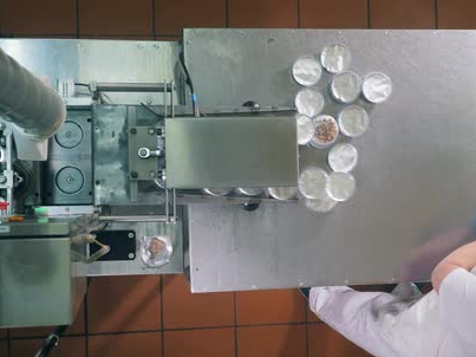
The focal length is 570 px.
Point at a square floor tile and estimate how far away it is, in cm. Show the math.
Pixel: (124, 304)
Opposite edges: (89, 307), (160, 299)
Apparent span = √((160 - 89)² + (307 - 299)²) = 71 px
Real span ≈ 30.3 cm
Distance from the camera = focal length · real span / apparent span = 570 · 30.3 / 71 = 243.3 cm
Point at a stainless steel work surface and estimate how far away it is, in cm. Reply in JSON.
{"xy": [388, 174], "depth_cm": 177.6}
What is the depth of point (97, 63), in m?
1.898
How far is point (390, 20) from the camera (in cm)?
262.8
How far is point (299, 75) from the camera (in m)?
1.727
